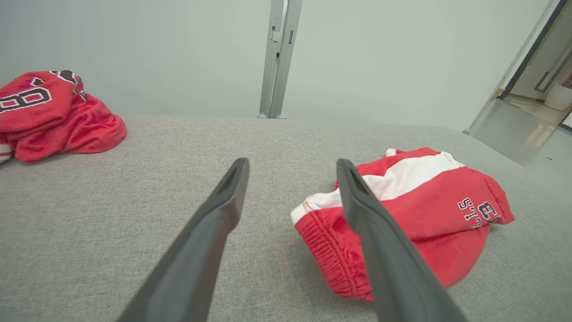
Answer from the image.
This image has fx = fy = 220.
(1) Looking at this photo, what's the depth of pixel (428, 218) (inches)? Roughly is fine. Just the number.
Solution: 8
(2) How distant is pixel (447, 268) from pixel (275, 173) (inches)? Roughly is fine. Just the number.
Solution: 8
(3) How far does pixel (418, 161) lie from the point of view of this shot (inches)? Roughly is fine. Just the number.
Solution: 11
(4) Estimate the distance between the camera and pixel (171, 14). [inches] Roughly is fine. Just the number.
Solution: 20
(5) Any idea how far pixel (171, 14) is from pixel (194, 260) (inches)? Roughly is fine. Just the number.
Solution: 25
(6) Kindly provide the distance between pixel (428, 218) and pixel (338, 23). [inches] Roughly is fine. Just the number.
Solution: 24
